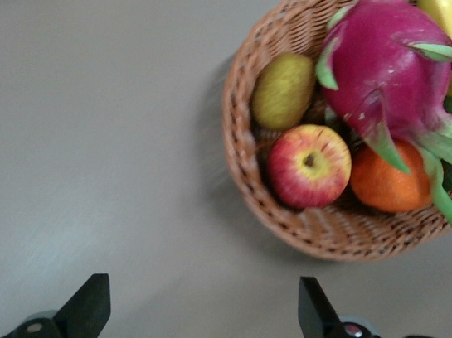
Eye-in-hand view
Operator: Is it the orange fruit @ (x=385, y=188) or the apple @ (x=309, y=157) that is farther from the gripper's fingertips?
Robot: The orange fruit.
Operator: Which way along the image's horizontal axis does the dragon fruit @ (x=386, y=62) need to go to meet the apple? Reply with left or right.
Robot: Left.
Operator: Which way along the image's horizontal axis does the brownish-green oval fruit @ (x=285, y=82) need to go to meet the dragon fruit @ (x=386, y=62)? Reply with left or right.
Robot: Right.
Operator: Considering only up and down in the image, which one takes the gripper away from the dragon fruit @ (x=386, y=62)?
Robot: Down.
